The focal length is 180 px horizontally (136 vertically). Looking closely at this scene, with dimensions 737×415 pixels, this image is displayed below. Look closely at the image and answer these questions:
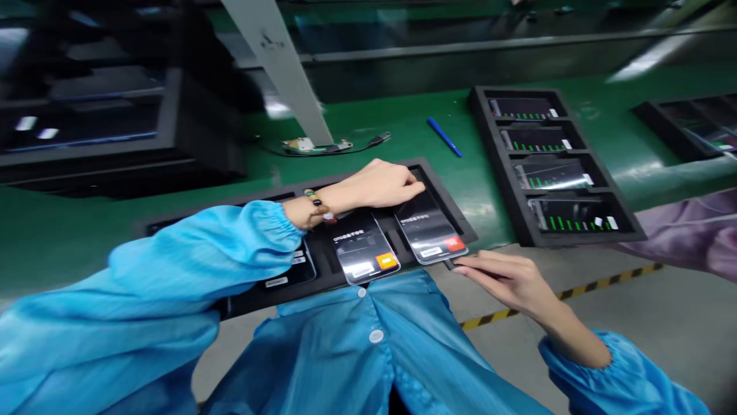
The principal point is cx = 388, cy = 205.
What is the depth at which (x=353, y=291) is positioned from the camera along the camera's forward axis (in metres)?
0.362

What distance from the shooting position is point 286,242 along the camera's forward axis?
0.596 feet

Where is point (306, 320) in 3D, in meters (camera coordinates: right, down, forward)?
(-0.134, 0.251, 0.294)

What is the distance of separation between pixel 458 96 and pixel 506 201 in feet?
1.217

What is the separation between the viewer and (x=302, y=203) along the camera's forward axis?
191mm

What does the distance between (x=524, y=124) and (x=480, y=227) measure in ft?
1.136

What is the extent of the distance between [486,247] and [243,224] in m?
0.350

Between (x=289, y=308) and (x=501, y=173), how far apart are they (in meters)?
0.592

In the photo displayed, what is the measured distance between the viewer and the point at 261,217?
0.170 meters

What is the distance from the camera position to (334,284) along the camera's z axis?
0.851 ft

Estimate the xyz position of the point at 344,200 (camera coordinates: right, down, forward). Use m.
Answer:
(-0.048, -0.007, 0.204)

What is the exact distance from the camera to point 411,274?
44.2 cm

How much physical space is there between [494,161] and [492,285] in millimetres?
307

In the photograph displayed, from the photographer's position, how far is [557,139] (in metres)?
0.399

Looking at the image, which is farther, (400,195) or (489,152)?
(489,152)

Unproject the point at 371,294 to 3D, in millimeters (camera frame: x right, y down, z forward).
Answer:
(-30, 222, 336)

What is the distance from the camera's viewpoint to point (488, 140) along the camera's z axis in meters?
0.384

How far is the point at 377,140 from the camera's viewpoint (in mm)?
375

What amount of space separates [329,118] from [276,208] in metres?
0.348
